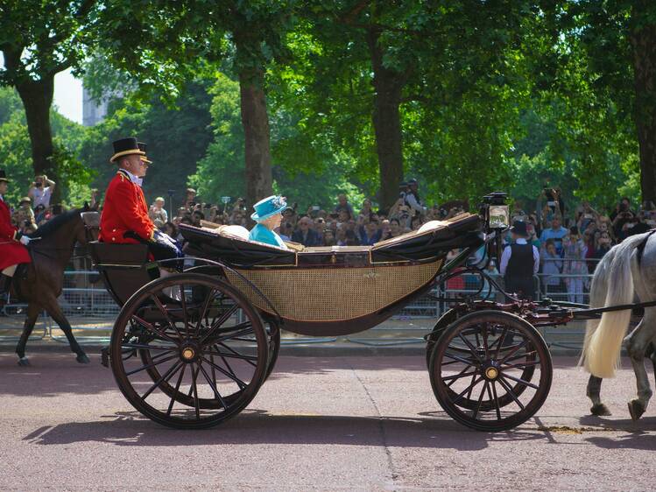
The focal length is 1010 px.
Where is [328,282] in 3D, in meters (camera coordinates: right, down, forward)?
(0.00, 0.28, 7.74)

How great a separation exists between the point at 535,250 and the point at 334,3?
6591mm

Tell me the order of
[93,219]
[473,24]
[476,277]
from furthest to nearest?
[473,24] > [476,277] > [93,219]

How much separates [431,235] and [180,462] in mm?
2566

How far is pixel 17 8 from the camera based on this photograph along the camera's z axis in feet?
65.0

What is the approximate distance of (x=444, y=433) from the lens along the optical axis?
24.7 ft

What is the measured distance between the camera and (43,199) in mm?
20331

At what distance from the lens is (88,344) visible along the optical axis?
572 inches

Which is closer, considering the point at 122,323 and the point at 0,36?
the point at 122,323

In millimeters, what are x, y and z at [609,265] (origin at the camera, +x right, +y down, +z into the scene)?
(2408, 169, 8655)

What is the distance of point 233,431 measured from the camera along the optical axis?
7.58m

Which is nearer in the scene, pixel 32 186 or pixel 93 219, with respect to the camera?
pixel 93 219

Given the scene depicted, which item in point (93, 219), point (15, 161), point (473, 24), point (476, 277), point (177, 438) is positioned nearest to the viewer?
point (177, 438)

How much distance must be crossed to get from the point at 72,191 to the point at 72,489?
7519cm

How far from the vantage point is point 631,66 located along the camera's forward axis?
2195 cm

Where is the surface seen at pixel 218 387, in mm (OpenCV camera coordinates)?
(-1131, 1461, 10438)

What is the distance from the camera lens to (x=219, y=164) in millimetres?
53534

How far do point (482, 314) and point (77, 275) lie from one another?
892cm

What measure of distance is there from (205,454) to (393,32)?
1486 cm

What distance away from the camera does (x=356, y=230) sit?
18.8 m

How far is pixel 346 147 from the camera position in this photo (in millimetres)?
32000

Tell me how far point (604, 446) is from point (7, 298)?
844cm

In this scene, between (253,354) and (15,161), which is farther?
(15,161)
